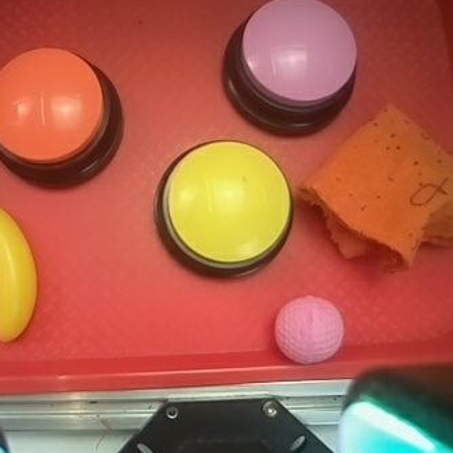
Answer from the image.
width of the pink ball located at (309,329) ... 41 mm
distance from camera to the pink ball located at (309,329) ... 264 mm
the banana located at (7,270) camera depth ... 263 mm
